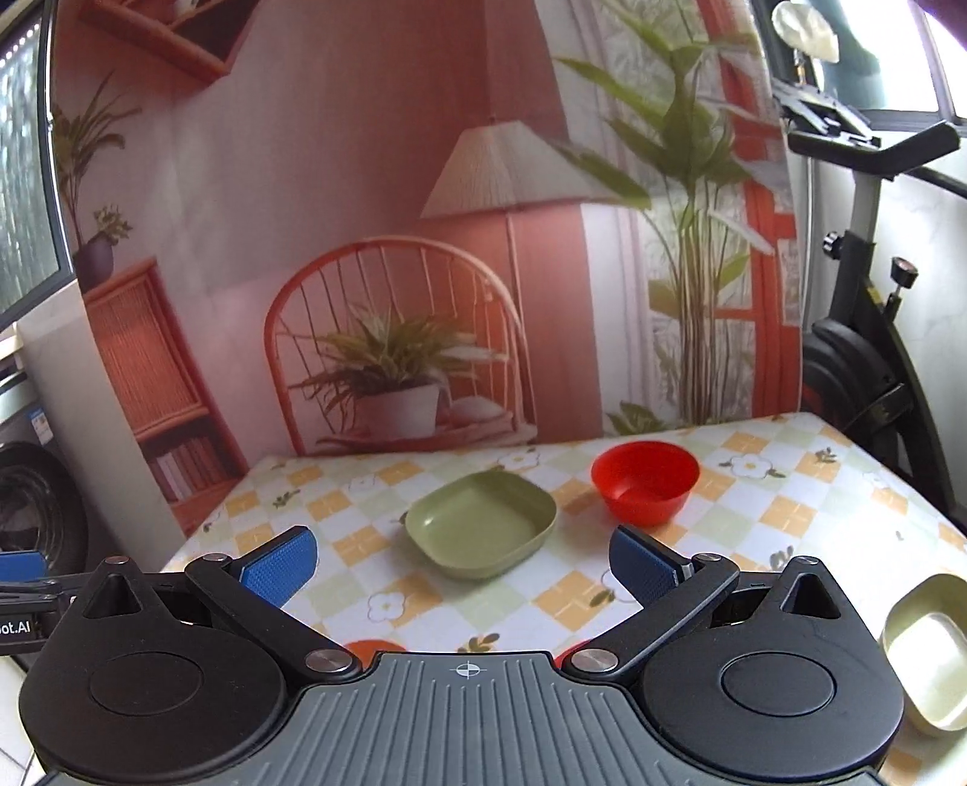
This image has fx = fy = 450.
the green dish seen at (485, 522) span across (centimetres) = 14
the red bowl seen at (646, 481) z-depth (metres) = 0.49
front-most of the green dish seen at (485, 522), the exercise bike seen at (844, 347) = green dish
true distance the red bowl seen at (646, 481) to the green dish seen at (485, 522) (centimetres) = 19
